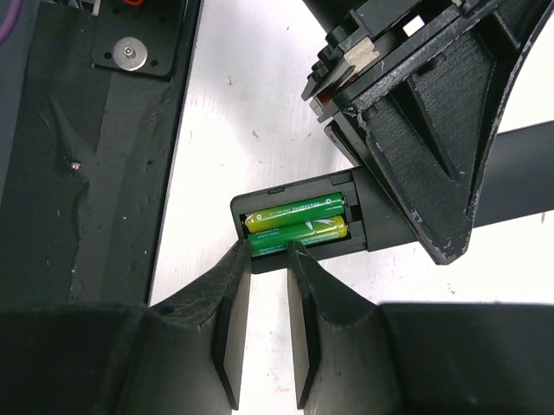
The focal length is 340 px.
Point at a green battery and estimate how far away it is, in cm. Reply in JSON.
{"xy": [324, 207], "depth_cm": 14.7}
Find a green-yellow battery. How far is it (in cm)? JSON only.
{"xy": [310, 233], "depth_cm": 14.8}
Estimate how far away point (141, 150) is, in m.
0.30
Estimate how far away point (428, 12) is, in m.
0.12
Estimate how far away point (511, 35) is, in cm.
11.7
